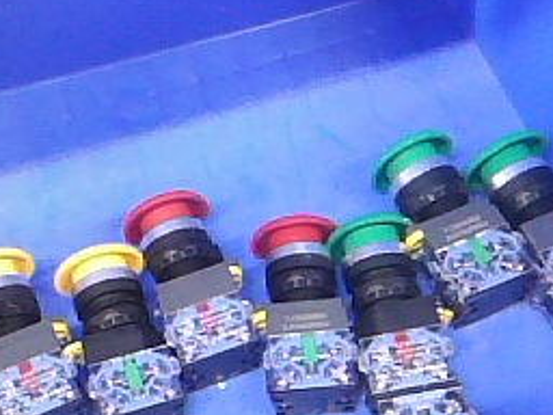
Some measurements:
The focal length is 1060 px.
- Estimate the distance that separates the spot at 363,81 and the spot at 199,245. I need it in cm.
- roughly 13.2 cm
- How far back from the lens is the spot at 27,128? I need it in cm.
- Somewhere near 49.7 cm.
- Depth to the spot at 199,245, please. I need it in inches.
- 17.1 in from the camera.
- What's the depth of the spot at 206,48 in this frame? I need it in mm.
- Estimated at 524 mm.
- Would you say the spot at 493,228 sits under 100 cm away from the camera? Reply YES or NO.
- YES
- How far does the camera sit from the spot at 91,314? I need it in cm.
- Looks like 41.7 cm.
